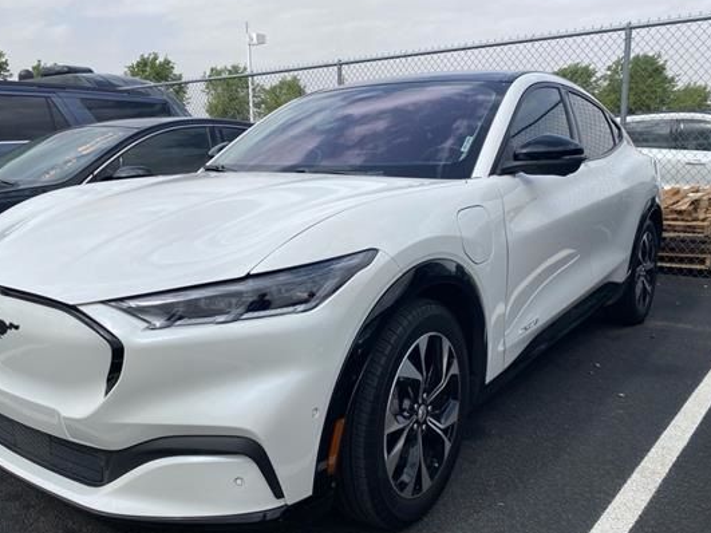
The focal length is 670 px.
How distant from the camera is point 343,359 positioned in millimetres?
1880

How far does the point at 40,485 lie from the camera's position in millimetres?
1955

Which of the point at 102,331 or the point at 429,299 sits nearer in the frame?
the point at 102,331

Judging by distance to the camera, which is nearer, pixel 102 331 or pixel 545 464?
pixel 102 331

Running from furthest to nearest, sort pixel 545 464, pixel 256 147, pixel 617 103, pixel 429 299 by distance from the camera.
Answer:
pixel 617 103 > pixel 256 147 > pixel 545 464 > pixel 429 299

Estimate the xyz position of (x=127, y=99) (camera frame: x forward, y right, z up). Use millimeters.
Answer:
(6996, -2369, 1734)

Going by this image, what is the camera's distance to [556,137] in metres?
2.83

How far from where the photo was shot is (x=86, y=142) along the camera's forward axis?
4860 mm

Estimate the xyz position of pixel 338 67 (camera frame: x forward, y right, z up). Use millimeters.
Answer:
(8492, -220, 2480)

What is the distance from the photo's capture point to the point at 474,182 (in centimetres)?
263

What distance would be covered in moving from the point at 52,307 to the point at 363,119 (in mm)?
1793

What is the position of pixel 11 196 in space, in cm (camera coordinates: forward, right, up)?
(414, -214, 44)

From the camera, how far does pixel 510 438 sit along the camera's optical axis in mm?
3051

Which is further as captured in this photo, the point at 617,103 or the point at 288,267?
the point at 617,103

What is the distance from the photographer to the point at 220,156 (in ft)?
11.5

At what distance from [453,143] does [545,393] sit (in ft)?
4.98

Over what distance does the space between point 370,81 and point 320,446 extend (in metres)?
2.28

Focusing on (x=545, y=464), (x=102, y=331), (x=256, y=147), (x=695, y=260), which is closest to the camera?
(x=102, y=331)

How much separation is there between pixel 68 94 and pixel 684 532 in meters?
6.52

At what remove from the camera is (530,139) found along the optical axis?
2.92 m

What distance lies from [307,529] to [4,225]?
1.58 metres

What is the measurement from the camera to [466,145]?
281 centimetres

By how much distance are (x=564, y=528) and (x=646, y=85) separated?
661 centimetres
